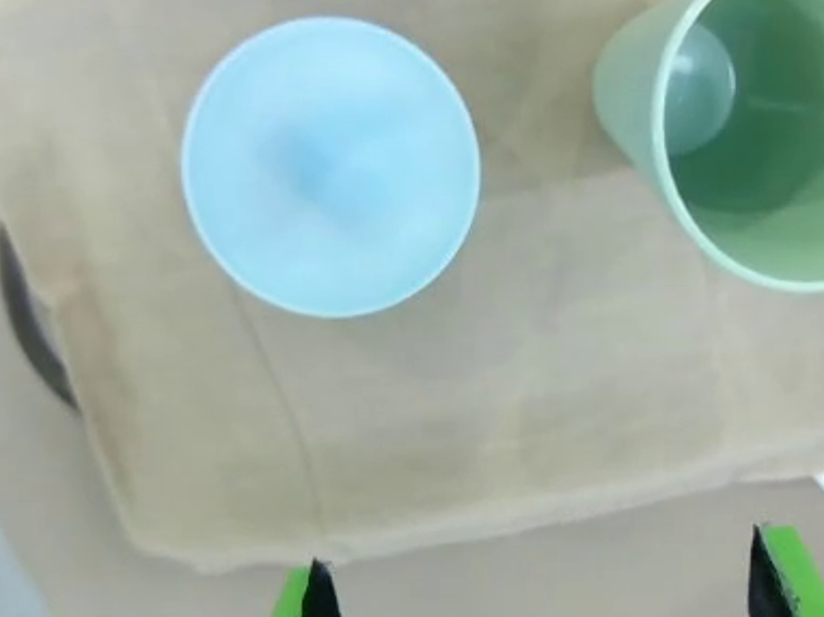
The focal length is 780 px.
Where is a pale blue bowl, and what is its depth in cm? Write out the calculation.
Position in the image: (331, 169)
Endpoints: (330, 18), (330, 316)
Span in the image = 316 - 18 = 298 px
True span ≈ 11.9 cm
Depth = focal length · true span / span in the image = 780 · 11.9 / 298 = 31.1 cm
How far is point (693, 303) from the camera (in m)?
0.369
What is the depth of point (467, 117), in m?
0.298
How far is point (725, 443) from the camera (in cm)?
39.2
